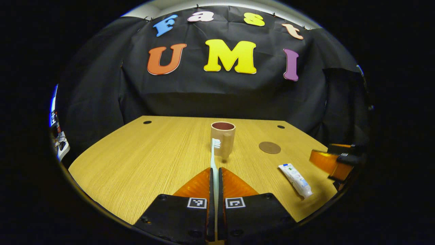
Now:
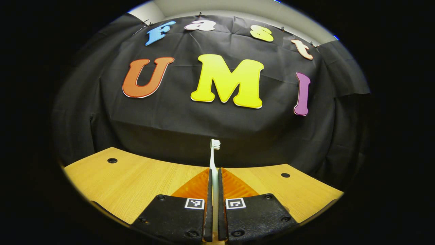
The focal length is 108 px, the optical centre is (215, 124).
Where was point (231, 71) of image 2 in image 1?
[231, 50]
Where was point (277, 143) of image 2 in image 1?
[272, 100]
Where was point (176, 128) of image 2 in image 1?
[196, 90]
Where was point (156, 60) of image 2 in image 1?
[172, 47]
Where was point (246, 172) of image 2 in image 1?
[248, 120]
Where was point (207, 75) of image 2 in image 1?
[214, 54]
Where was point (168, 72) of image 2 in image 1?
[183, 54]
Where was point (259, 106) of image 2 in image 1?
[254, 72]
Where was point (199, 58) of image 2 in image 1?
[206, 42]
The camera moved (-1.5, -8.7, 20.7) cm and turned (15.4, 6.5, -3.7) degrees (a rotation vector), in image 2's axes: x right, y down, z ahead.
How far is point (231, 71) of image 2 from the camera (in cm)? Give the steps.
Same point in image 1: (231, 50)
Lens distortion: too large to triangulate
Depth ≈ 45.6 cm
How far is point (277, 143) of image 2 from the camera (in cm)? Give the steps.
Same point in image 1: (272, 100)
Lens distortion: too large to triangulate
Depth ≈ 49.6 cm
